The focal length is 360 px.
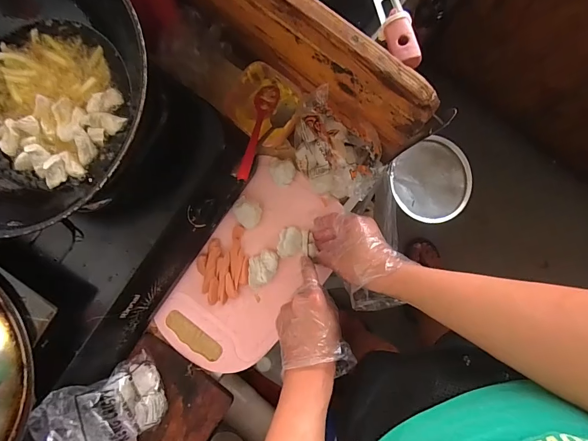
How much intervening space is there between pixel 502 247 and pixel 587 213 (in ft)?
0.89

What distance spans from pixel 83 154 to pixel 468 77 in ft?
3.44

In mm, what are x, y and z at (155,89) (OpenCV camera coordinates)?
(-183, -173, 475)

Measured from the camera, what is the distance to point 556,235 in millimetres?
1215

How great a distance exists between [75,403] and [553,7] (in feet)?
3.73

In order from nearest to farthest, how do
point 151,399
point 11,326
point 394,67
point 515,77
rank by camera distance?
point 394,67, point 11,326, point 151,399, point 515,77

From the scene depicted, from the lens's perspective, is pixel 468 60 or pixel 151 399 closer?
pixel 151 399

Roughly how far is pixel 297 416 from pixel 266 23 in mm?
426

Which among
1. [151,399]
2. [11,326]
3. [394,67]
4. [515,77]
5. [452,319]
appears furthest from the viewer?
[515,77]

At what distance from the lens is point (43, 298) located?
0.44 meters

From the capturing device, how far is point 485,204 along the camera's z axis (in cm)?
129.6

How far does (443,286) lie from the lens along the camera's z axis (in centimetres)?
37.0

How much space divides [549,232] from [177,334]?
1236 mm

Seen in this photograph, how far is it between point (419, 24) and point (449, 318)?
43.5 centimetres

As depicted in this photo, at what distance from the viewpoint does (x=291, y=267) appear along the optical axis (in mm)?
564

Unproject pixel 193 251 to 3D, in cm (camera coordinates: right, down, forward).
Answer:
(-15.4, 4.7, 55.3)

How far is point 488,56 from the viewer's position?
0.97 metres

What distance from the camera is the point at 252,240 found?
0.57m

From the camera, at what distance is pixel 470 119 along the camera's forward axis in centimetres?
118.2

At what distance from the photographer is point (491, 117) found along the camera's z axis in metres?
1.14

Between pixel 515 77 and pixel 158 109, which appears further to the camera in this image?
pixel 515 77

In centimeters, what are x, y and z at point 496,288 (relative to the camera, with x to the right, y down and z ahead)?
(18.5, 6.2, 33.3)
